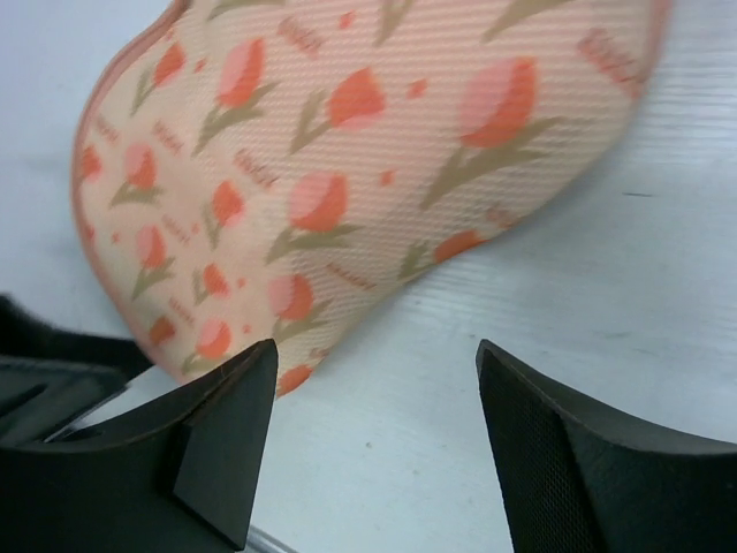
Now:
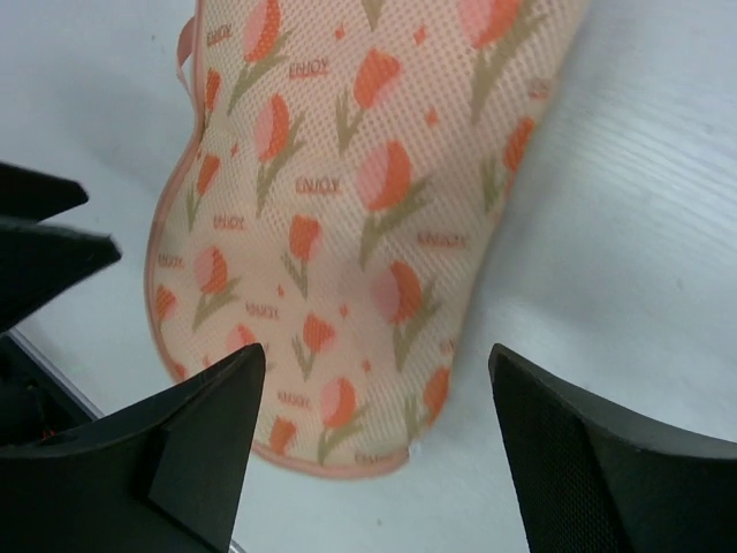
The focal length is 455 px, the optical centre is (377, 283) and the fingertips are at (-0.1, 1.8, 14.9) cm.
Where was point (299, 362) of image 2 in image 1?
[194, 290]
